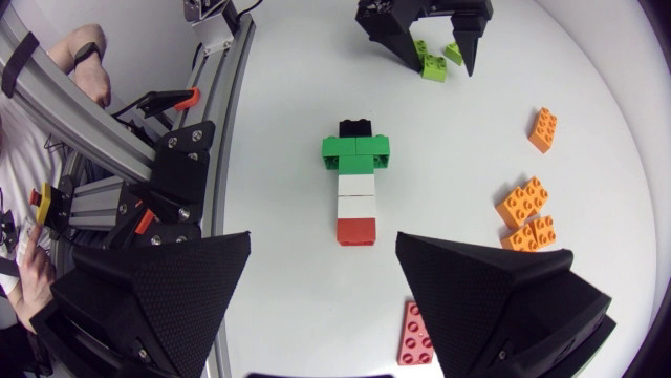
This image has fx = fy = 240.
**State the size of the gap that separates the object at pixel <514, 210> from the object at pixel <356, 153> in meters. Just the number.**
0.121

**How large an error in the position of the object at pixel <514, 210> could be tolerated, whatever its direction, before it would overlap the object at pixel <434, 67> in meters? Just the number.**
0.165

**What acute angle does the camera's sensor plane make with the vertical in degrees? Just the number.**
69

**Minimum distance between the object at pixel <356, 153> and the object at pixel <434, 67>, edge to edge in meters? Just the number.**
0.121

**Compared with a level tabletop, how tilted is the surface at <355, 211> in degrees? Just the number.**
1

